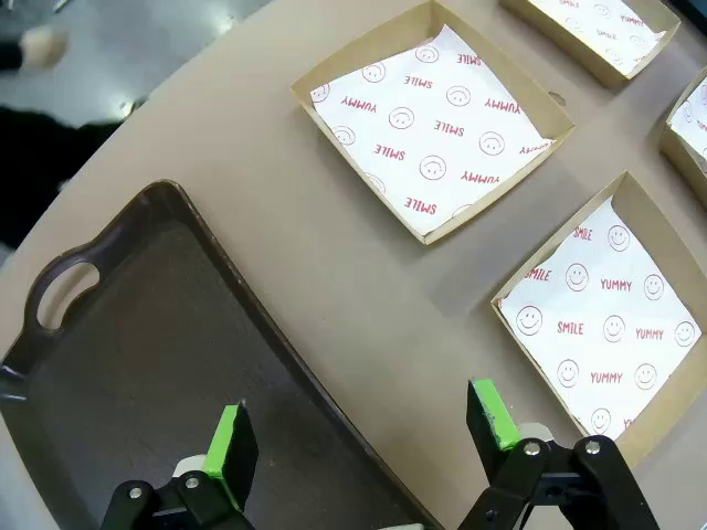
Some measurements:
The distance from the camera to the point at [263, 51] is 11.5 inches.
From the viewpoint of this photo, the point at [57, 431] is 10.3 inches away.
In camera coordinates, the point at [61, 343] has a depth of 10.8 inches.
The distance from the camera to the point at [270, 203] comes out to 10.5 inches.
